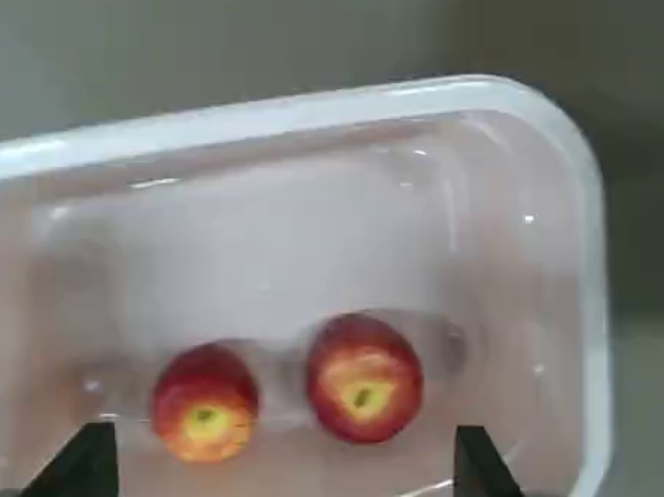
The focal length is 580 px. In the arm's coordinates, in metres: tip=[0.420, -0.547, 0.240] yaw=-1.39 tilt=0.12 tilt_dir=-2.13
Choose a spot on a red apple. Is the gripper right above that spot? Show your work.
Red apple: pixel (365, 372)
Going straight down, the gripper lands at: (282, 248)
Gap right in the picture ≈ 0.050 m
Gap up in the picture ≈ -0.068 m
Picture right, in the arm's axes = (cos(yaw), sin(yaw)) = (cos(-1.39), sin(-1.39)) = (0.180, -0.984)
Picture up, in the arm's axes = (-sin(yaw), cos(yaw)) = (0.984, 0.180)
Move = gap right · picture right + gap up · picture up = 0.050 · (0.180, -0.984) + (-0.068) · (0.984, 0.180) = (-0.058, -0.061) m
Target = tip + move = (0.420, -0.547) + (-0.058, -0.061) = (0.362, -0.608) m
Distance to move = √((-0.058)² + (-0.061)²) = 0.084 m
Lined up (within 0.02 m)? 0.084 ≥ 0.02, so no
